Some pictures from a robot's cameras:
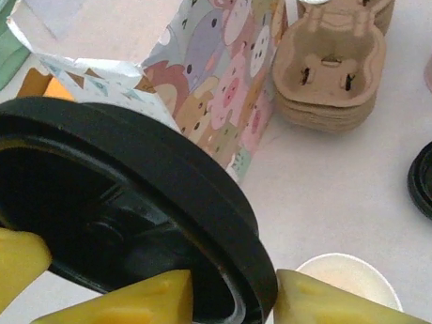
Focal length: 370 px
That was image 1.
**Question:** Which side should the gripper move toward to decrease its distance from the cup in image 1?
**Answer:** right

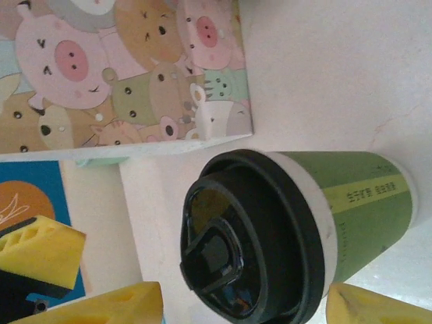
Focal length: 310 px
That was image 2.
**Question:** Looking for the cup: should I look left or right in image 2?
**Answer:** right

